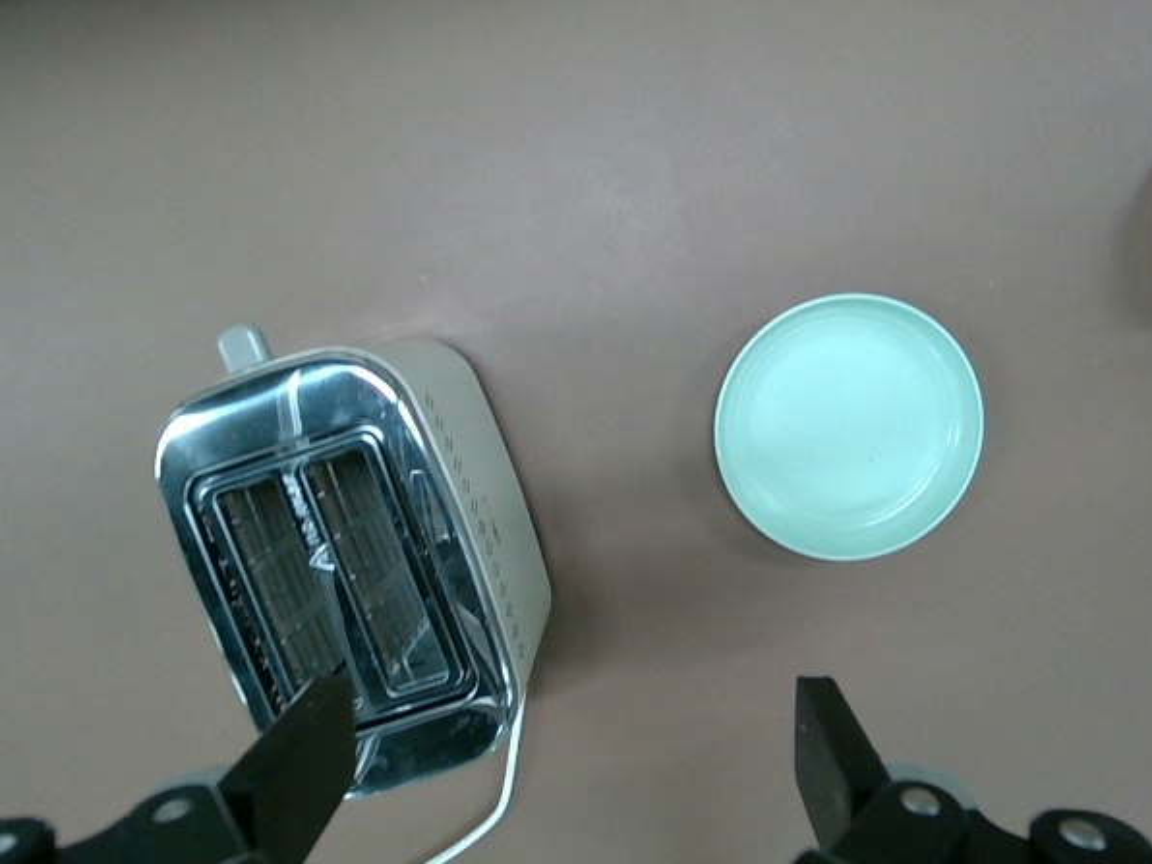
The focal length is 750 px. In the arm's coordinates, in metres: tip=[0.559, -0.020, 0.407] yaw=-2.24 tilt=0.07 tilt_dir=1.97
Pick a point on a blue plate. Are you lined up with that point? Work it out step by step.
Blue plate: at (847, 428)
Spot straight below the gripper: (630, 408)
Error right in the image ≈ 0.165 m
Error up in the image ≈ -0.017 m
Image right, in the arm's axes = (cos(yaw), sin(yaw)) = (cos(-2.24), sin(-2.24)) = (-0.620, -0.784)
Image up, in the arm's axes = (-sin(yaw), cos(yaw)) = (0.784, -0.620)
Move = error right · image right + error up · image up = 0.165 · (-0.620, -0.784) + (-0.017) · (0.784, -0.620) = (-0.116, -0.119) m
Goal = tip + move = (0.559, -0.020) + (-0.116, -0.119) = (0.443, -0.139) m
Distance to move = √((-0.116)² + (-0.119)²) = 0.166 m
Lined up (within 0.02 m)? 0.166 ≥ 0.02, so no
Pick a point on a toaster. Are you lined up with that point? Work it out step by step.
Toaster: at (341, 488)
Spot straight below the gripper: (630, 408)
Error right in the image ≈ -0.155 m
Error up in the image ≈ -0.017 m
Image right, in the arm's axes = (cos(yaw), sin(yaw)) = (cos(-2.24), sin(-2.24)) = (-0.620, -0.784)
Image up, in the arm's axes = (-sin(yaw), cos(yaw)) = (0.784, -0.620)
Move = error right · image right + error up · image up = -0.155 · (-0.620, -0.784) + (-0.017) · (0.784, -0.620) = (0.083, 0.132) m
Goal = tip + move = (0.559, -0.020) + (0.083, 0.132) = (0.642, 0.112) m
Distance to move = √(0.083² + 0.132²) = 0.156 m
Lined up (within 0.02 m)? 0.156 ≥ 0.02, so no
